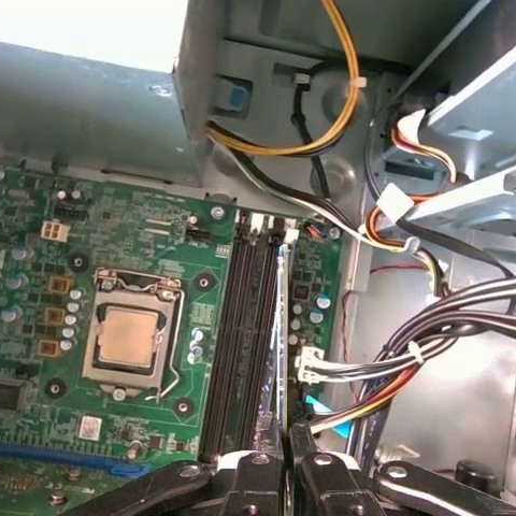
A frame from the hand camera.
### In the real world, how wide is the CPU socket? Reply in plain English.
Close to 5.0 centimetres.

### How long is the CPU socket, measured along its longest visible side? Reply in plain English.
Maybe 7.2 centimetres.

